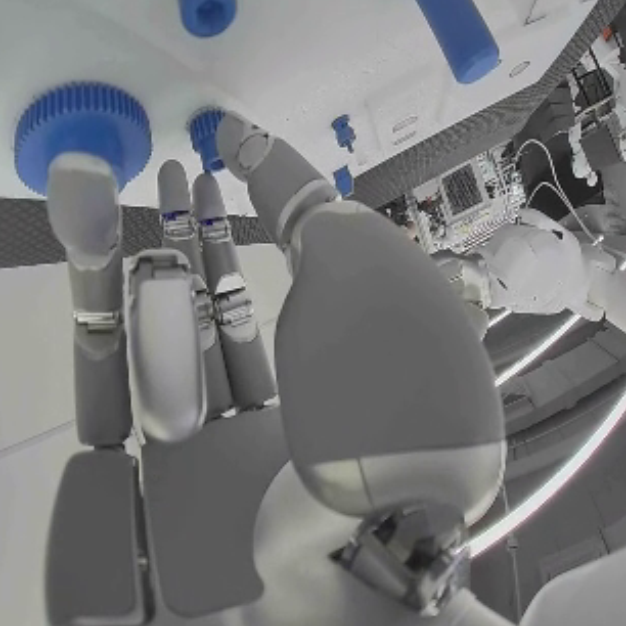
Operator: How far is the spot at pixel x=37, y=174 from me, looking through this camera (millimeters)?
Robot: About 72 millimeters.
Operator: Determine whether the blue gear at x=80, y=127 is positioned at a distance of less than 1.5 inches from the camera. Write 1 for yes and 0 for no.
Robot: 0
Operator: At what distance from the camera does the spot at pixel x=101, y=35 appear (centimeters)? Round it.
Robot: Around 5 centimeters.
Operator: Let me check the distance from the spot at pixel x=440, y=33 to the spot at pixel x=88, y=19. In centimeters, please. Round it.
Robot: Approximately 11 centimeters.
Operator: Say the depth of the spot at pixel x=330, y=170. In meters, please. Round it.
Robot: It's roughly 0.27 meters from the lens.
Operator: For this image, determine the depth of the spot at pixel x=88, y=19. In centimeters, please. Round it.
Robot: The spot at pixel x=88, y=19 sits about 4 centimeters away.
